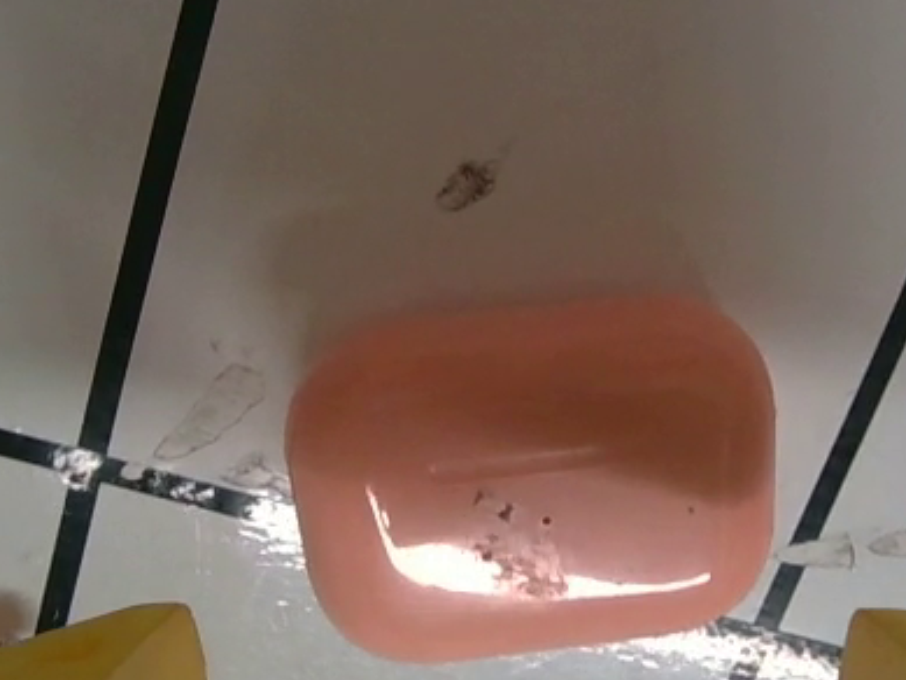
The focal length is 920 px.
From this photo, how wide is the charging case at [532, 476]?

5.9 centimetres

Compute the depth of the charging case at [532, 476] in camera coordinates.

11.0 centimetres

